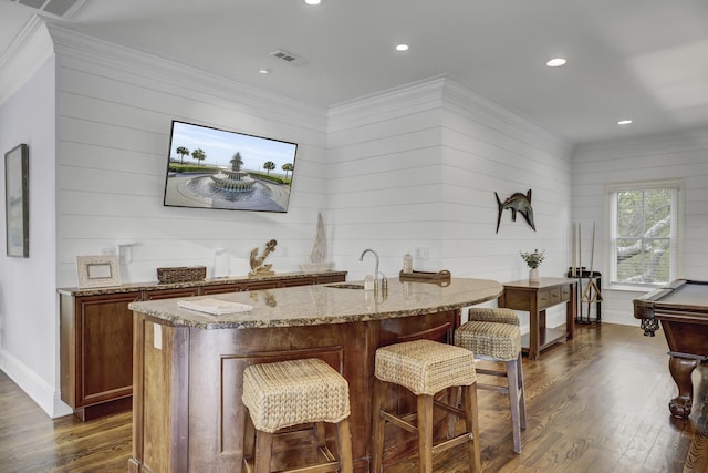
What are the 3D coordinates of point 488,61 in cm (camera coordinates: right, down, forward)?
(116, -150, 387)

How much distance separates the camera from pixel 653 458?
2.62 m

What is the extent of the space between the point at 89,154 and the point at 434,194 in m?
2.95

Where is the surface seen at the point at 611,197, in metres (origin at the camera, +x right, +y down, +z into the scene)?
(3.95, -0.59, 6.92)

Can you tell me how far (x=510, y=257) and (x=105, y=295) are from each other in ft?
14.0

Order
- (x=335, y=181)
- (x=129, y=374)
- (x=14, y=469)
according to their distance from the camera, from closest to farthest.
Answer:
1. (x=14, y=469)
2. (x=129, y=374)
3. (x=335, y=181)

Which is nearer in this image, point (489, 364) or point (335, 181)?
point (489, 364)

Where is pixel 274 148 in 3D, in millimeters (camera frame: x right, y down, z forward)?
(-806, -890, 4590)

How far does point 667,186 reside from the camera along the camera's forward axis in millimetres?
6379

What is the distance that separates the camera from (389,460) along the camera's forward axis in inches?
95.9

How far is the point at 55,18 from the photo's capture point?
312 centimetres

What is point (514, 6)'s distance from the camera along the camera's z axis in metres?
2.96

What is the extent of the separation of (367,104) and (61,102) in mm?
2819

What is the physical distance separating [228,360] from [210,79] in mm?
3041

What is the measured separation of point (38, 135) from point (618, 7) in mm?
4356

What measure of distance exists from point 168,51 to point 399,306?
2963mm

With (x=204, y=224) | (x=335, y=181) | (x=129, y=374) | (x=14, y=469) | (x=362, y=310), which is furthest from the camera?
(x=335, y=181)

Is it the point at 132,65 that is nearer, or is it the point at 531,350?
the point at 132,65

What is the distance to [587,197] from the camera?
7.09 m

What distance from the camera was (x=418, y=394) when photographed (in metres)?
2.09

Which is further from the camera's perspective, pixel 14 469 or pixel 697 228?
pixel 697 228

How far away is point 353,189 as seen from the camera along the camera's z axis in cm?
507

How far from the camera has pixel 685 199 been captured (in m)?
6.21
